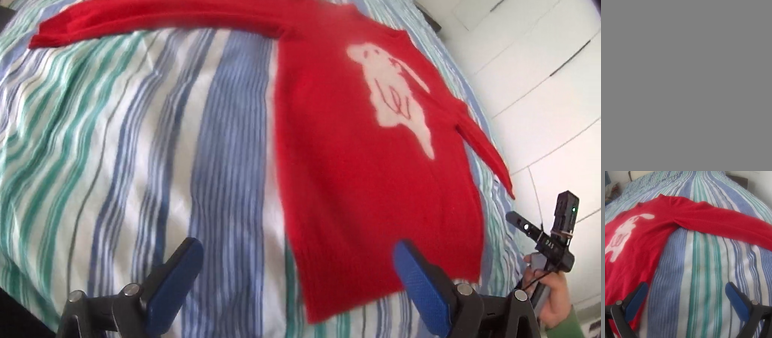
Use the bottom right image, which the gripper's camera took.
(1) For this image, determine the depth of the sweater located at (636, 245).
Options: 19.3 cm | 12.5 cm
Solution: 19.3 cm
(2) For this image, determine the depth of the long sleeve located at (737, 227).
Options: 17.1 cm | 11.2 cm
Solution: 17.1 cm
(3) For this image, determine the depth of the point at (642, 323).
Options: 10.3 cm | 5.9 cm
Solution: 10.3 cm
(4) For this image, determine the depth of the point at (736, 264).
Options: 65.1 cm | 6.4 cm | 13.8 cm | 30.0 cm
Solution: 13.8 cm
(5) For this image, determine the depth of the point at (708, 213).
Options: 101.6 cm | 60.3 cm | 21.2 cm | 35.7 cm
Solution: 21.2 cm
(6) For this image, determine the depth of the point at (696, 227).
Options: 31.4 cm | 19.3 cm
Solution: 19.3 cm
